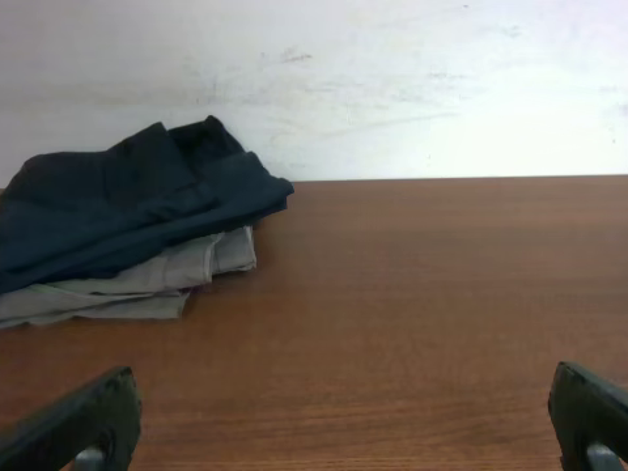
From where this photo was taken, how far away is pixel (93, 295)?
approximately 37.8 centimetres
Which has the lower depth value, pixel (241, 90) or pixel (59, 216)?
pixel (59, 216)
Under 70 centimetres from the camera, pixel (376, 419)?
yes
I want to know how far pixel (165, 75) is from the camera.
approximately 57.0 centimetres
